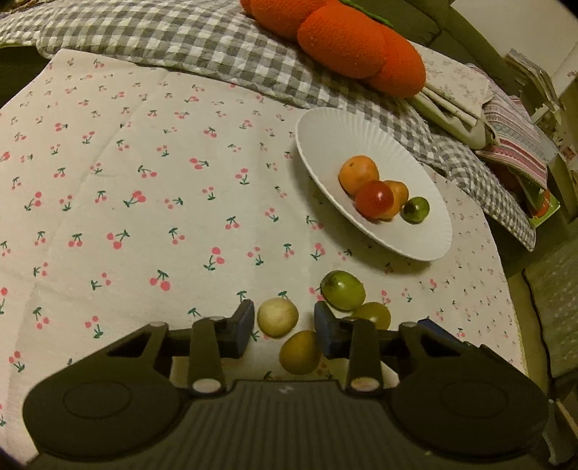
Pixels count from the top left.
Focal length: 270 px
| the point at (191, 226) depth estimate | 7.3in |
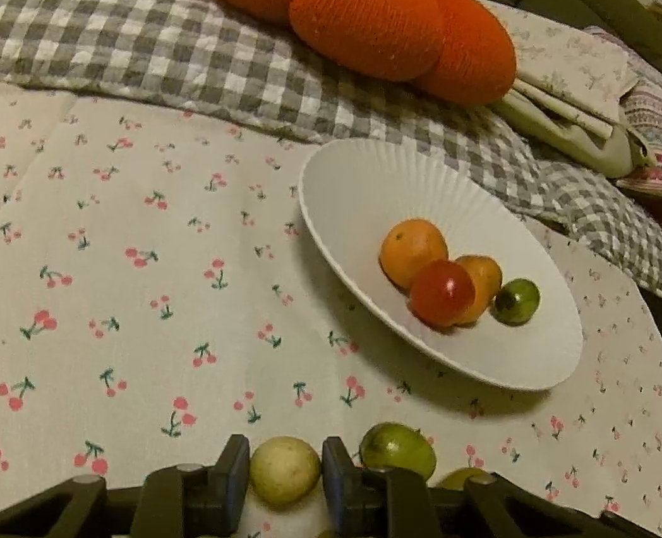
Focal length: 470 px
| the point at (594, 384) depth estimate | 12.8in |
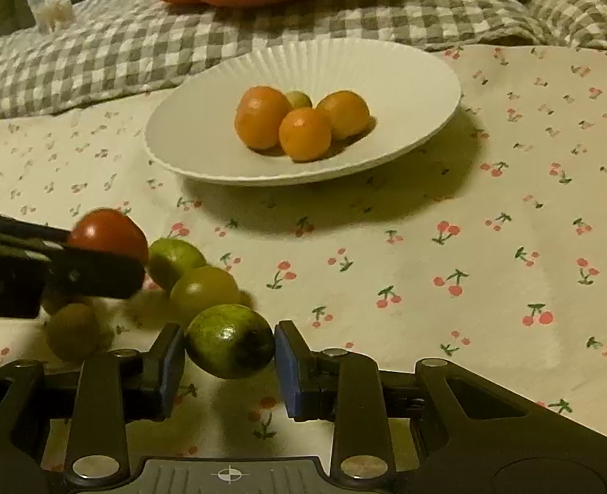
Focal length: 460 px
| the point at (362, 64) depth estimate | 13.4in |
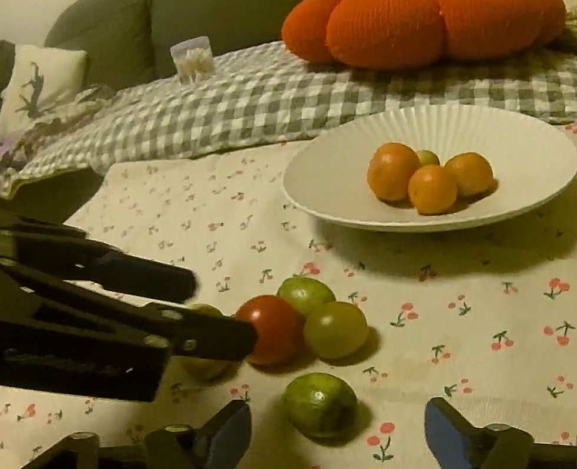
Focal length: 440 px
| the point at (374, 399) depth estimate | 7.1in |
